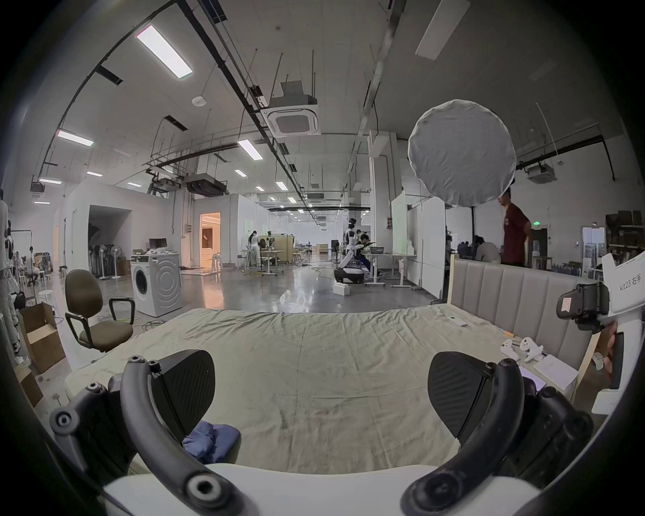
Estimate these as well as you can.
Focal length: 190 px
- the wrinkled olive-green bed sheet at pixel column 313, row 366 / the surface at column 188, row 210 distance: 833 cm
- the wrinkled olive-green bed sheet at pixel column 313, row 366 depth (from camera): 65 cm
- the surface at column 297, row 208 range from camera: 778 cm
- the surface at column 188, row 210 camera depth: 644 cm
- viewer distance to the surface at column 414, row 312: 117 cm
